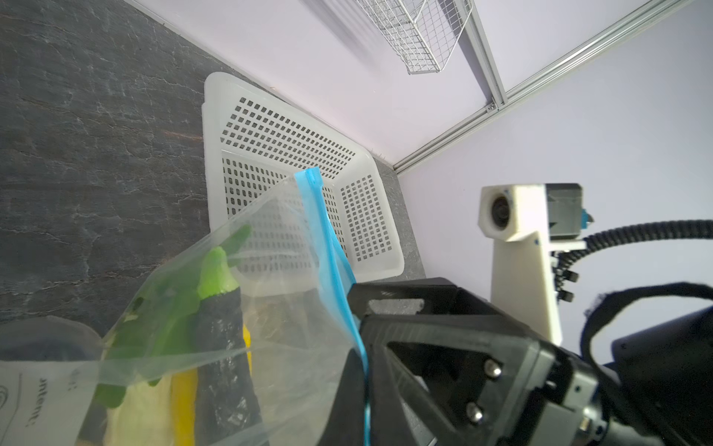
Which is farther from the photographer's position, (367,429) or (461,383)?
(461,383)

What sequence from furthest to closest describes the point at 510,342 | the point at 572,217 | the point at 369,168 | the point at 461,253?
the point at 461,253 → the point at 369,168 → the point at 572,217 → the point at 510,342

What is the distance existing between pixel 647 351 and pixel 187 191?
0.446 meters

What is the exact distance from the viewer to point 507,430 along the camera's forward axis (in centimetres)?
11.6

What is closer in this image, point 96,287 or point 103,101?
point 96,287

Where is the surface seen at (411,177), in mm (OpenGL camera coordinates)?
(190, 147, -941)

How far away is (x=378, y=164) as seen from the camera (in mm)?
850

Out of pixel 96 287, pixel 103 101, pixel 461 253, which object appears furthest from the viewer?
pixel 461 253

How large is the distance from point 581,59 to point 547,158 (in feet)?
0.834

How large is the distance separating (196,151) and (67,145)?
0.406 ft

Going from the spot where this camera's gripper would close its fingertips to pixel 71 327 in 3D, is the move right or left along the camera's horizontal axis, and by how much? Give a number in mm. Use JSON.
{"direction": "left", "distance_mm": 246}

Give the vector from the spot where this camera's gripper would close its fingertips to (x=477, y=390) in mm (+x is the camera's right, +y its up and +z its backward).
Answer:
(58, -27, -29)

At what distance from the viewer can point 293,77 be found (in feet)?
1.854

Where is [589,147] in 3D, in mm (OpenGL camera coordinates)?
(596, 175, -653)

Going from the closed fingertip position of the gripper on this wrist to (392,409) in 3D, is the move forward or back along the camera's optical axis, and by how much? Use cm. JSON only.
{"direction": "back", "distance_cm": 3.1}

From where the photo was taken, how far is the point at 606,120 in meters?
0.641

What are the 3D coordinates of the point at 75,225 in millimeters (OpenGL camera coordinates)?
(-273, -5, -239)

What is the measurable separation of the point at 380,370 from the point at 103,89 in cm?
42.9

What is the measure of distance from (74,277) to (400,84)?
0.677 metres

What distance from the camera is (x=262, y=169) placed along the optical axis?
434 mm

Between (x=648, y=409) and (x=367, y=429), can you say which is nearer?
(x=367, y=429)

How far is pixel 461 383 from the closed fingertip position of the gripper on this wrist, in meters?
0.068

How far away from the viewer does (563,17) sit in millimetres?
584

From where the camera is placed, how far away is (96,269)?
0.239m

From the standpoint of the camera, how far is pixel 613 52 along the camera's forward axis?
0.649 meters

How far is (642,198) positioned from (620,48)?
36.9cm

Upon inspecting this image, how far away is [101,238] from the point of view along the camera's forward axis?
0.250 m
